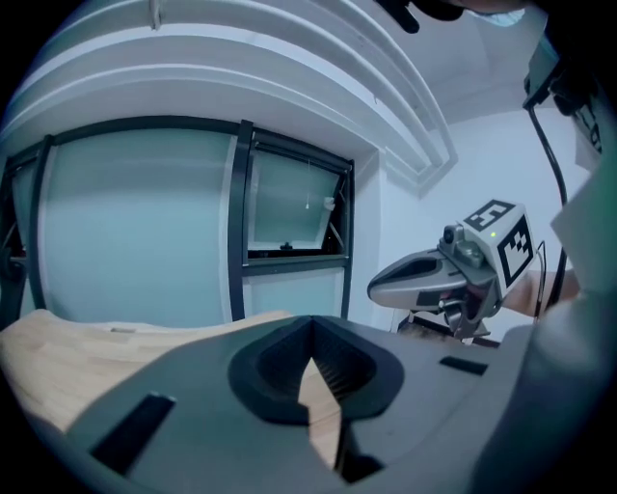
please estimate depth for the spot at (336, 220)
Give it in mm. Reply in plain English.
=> The depth is 1241 mm.
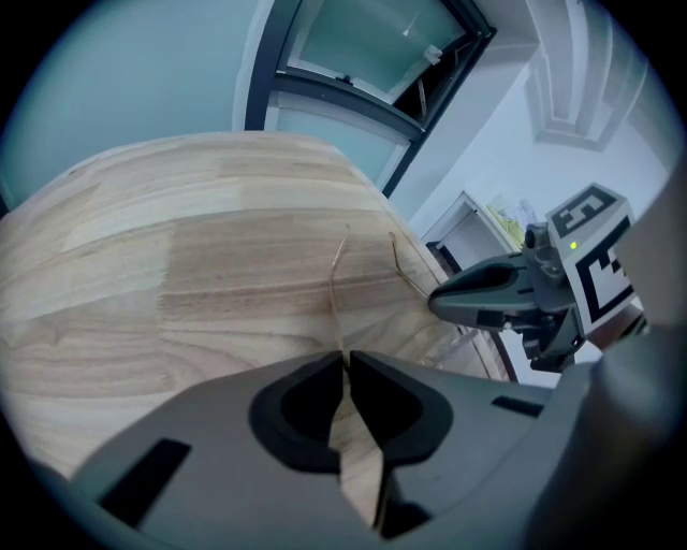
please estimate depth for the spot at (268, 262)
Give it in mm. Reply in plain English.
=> The depth is 129 mm.
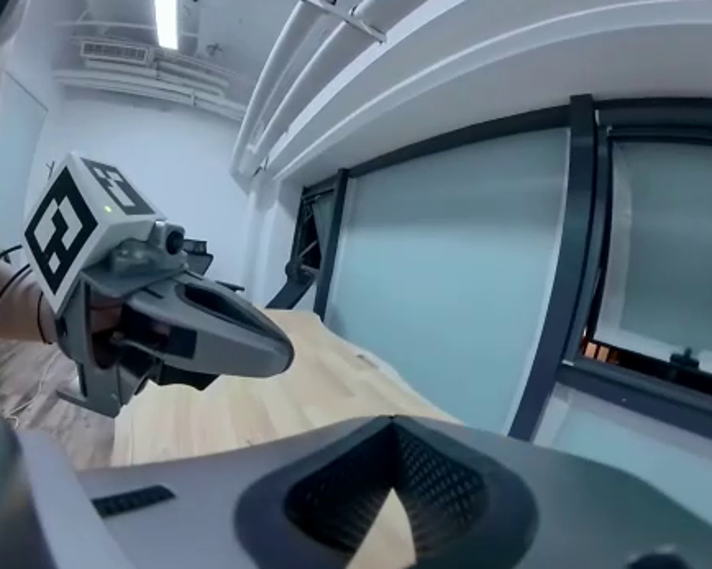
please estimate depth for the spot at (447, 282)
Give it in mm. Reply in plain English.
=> The depth is 945 mm.
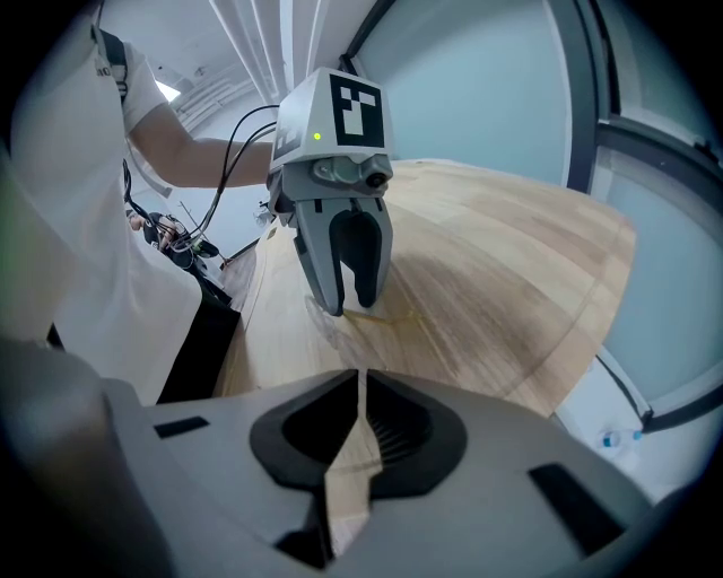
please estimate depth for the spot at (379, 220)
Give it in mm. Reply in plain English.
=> The depth is 161 mm.
